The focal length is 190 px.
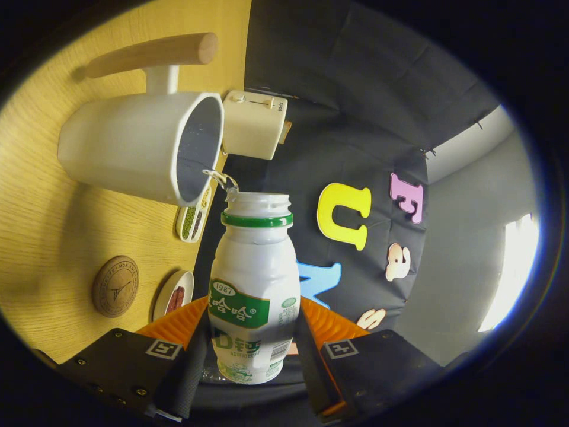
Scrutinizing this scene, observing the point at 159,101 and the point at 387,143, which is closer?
the point at 159,101

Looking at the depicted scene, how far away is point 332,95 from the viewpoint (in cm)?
76.5

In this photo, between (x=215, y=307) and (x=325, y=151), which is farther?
(x=325, y=151)

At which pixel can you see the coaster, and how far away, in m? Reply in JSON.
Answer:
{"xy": [115, 286], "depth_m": 0.130}

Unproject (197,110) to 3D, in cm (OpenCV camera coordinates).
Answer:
(-4.9, -7.2, 9.2)

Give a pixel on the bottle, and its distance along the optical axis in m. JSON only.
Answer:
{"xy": [253, 290], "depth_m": 0.087}

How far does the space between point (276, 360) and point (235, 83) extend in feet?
2.106

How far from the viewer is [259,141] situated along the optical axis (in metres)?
0.457

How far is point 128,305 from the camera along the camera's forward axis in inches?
5.90

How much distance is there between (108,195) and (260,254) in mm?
150

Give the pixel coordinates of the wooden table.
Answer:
(31, 231)

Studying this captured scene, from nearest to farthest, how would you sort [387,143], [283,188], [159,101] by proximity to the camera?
[159,101] < [283,188] < [387,143]

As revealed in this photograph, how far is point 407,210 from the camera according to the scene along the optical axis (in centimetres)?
92.4

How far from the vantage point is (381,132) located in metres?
0.948

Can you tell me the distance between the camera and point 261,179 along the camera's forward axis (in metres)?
0.752

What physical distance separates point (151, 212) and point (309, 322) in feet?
0.768

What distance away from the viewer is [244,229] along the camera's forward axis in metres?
0.092

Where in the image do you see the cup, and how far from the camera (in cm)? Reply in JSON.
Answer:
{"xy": [132, 145], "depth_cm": 5.8}

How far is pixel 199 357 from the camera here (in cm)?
6.8

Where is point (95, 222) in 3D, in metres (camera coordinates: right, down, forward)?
(-0.156, 0.006, 0.105)

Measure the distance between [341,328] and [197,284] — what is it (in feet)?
2.295
